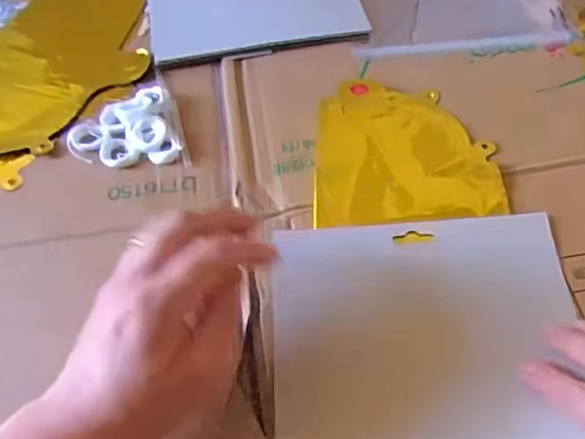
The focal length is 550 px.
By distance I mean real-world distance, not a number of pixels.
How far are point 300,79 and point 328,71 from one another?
2.6cm

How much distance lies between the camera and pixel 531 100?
1.443 ft

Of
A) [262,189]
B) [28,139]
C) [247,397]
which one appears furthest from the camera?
[28,139]

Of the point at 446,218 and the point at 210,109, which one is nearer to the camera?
the point at 446,218

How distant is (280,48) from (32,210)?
0.25 m

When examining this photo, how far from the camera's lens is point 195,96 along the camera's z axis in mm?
477

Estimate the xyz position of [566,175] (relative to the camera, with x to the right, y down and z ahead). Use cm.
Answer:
(20.3, -3.3, 38.9)

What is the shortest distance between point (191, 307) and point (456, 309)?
0.17 metres

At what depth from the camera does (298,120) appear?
0.45m

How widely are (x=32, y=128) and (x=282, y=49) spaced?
22.1cm

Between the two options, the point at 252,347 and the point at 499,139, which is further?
the point at 499,139

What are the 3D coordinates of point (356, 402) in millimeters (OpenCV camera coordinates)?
(38, 110, 323)

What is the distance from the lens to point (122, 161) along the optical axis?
1.437ft

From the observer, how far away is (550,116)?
1.396 feet

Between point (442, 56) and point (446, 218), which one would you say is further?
point (442, 56)

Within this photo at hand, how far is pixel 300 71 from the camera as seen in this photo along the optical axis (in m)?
0.49

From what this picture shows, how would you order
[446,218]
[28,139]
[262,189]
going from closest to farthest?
1. [446,218]
2. [262,189]
3. [28,139]

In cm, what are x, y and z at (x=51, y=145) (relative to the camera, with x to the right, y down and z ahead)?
(-18.8, -5.8, 45.2)

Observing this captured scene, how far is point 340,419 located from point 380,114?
0.23 meters

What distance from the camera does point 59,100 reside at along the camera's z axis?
1.611 feet

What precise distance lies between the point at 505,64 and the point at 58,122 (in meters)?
0.38

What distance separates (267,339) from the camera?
1.130 feet

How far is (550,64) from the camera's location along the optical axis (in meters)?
0.47
